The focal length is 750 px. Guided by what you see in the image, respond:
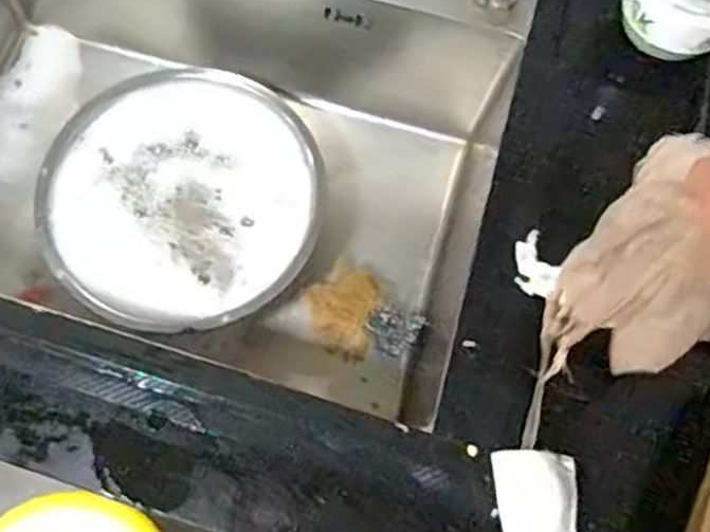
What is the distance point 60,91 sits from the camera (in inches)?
31.56

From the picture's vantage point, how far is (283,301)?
74.7cm

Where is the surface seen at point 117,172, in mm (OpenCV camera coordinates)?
(-230, -90, 701)

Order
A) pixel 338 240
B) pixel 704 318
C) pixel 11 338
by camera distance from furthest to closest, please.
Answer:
1. pixel 338 240
2. pixel 11 338
3. pixel 704 318

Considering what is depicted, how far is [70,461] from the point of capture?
0.514 meters

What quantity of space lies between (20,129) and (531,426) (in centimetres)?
59.8

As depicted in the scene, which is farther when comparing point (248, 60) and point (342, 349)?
point (248, 60)

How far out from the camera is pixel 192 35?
841 millimetres

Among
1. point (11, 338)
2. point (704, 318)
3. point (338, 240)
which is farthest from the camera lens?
point (338, 240)

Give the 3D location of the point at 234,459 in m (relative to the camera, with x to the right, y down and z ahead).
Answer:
(-0.087, 0.137, 0.531)

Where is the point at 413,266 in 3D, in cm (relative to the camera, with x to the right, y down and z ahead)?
(5.6, -0.1, 76.8)

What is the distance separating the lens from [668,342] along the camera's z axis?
1.620ft

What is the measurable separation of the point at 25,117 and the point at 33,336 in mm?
355

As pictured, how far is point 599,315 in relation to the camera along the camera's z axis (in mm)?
548

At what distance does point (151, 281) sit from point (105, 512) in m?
0.409

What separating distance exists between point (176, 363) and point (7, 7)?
0.484 m

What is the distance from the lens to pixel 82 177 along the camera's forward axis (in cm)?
68.8

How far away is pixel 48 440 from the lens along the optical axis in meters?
0.516

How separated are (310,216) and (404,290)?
0.132 m

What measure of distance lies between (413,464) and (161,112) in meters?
0.410

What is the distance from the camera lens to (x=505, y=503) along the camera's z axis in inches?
20.67

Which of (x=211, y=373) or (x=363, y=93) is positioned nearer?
(x=211, y=373)

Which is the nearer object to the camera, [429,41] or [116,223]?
[116,223]
